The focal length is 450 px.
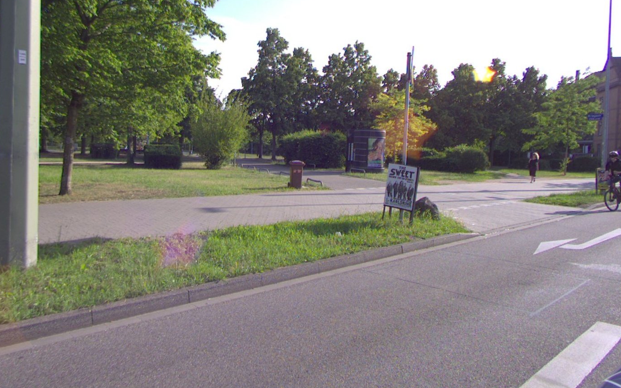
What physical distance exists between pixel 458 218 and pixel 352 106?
40979 mm

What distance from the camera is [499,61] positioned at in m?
57.9

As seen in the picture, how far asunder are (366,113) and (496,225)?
133 ft

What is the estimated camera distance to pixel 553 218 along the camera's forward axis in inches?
484

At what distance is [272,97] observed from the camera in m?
44.3

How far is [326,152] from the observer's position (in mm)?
32915

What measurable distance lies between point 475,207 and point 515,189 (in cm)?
786

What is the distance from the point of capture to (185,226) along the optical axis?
745cm

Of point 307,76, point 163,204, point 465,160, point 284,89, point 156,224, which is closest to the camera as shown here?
point 156,224

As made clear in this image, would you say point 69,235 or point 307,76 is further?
point 307,76

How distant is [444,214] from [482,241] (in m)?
1.46

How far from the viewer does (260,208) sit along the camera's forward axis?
10.0m

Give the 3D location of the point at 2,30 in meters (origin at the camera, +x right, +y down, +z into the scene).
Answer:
(-3.29, -1.68, 4.36)

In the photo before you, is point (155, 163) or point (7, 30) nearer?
point (7, 30)

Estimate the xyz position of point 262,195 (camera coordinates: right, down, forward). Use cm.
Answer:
(-131, 4, 1217)

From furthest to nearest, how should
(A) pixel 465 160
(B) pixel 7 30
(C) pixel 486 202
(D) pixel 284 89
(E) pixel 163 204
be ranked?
1. (D) pixel 284 89
2. (A) pixel 465 160
3. (C) pixel 486 202
4. (E) pixel 163 204
5. (B) pixel 7 30

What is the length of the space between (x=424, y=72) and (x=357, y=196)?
4597cm

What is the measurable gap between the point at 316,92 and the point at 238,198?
39.5m

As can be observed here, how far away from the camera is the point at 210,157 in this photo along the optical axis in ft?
93.8

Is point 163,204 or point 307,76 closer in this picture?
point 163,204

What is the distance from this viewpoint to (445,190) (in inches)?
692

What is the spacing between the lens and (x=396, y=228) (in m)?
8.48

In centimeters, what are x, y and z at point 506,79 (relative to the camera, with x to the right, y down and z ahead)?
(2413, -1376, 5788)
